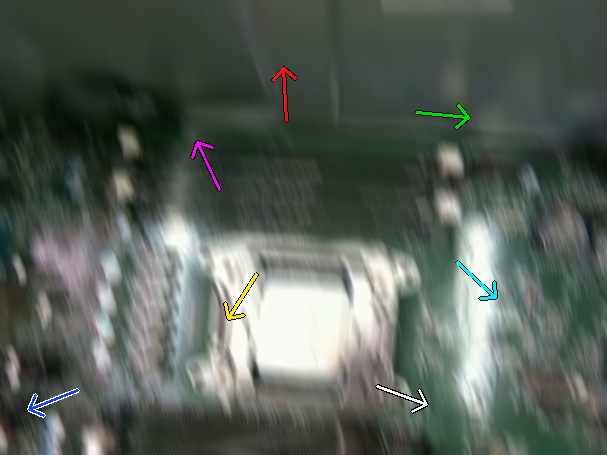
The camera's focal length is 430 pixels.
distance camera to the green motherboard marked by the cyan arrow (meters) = 0.191
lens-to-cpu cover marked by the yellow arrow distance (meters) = 0.193
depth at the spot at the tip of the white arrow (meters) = 0.189
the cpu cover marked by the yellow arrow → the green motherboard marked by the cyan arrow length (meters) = 0.122
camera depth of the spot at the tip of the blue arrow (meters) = 0.195
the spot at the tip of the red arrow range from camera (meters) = 0.147
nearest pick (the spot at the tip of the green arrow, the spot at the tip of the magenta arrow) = spot at the tip of the green arrow
